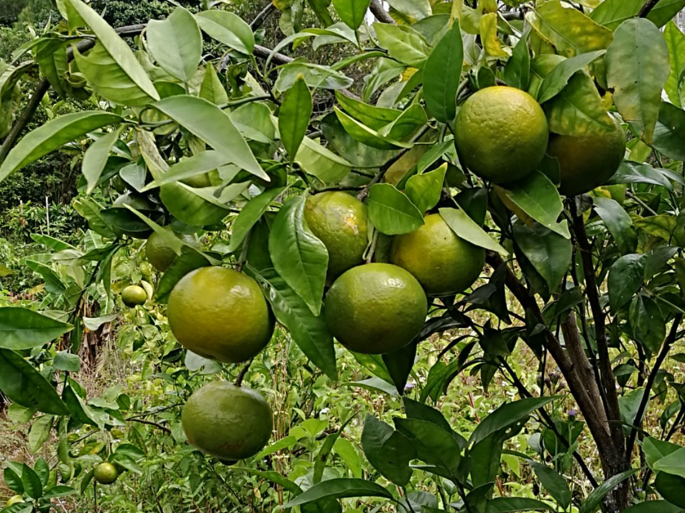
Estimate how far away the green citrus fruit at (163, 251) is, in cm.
64.4
